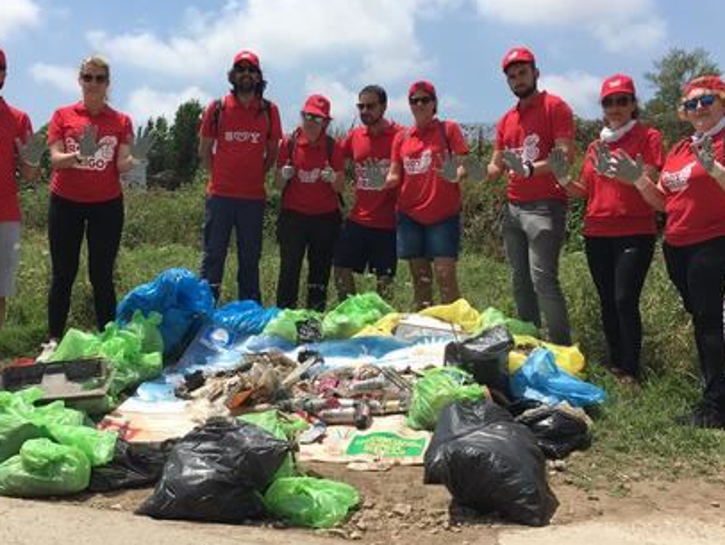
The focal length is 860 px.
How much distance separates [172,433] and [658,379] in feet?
10.2

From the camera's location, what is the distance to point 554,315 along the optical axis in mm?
6046

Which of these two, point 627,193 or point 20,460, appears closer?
point 20,460

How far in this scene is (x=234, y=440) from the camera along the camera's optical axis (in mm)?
3849

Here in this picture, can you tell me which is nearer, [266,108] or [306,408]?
[306,408]

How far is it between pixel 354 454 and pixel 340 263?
8.75 ft

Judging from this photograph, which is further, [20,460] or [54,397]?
[54,397]

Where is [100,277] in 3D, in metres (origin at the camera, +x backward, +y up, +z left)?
(-6.04, -0.04, 1.87)

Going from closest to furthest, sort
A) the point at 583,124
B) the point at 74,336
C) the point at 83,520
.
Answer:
the point at 83,520 < the point at 74,336 < the point at 583,124

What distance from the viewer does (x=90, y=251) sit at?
19.3ft

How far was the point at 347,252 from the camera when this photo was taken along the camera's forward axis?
23.1 ft

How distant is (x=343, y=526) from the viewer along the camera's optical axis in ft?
12.3

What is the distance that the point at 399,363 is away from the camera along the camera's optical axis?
19.2ft

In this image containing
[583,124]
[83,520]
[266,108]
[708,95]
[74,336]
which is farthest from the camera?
[583,124]

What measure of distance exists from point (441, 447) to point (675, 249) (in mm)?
1932

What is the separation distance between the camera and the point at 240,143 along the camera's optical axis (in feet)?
21.2

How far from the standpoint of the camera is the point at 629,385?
5607mm

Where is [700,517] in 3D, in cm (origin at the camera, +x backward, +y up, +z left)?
(-389, -107, -147)

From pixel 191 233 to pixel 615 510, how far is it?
459 inches

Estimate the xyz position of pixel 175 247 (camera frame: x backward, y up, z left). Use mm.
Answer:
(-13097, 386, 2880)

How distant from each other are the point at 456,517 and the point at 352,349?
245 centimetres

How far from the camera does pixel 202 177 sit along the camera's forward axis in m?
18.2

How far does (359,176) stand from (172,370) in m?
2.14
